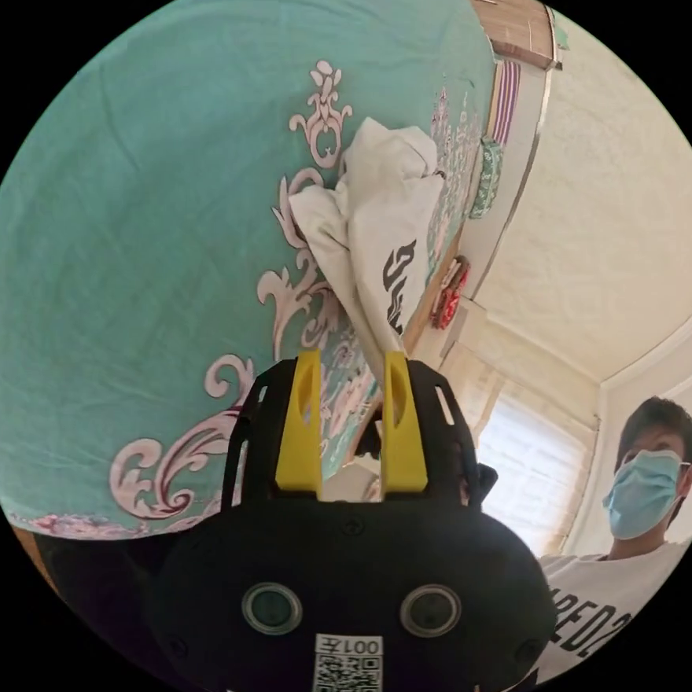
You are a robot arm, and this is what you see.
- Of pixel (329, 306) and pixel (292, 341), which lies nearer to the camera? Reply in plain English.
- I'd say pixel (292, 341).
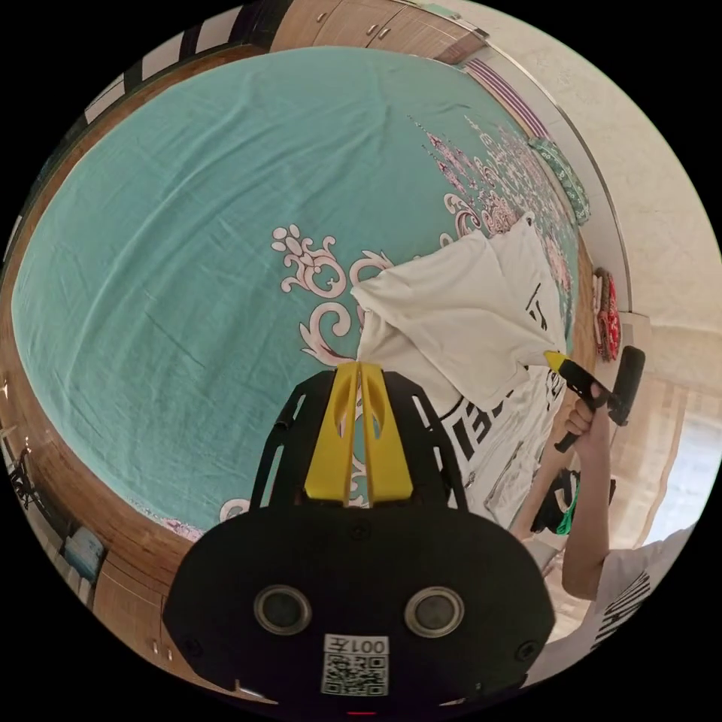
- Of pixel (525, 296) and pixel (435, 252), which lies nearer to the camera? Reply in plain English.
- I'd say pixel (435, 252).
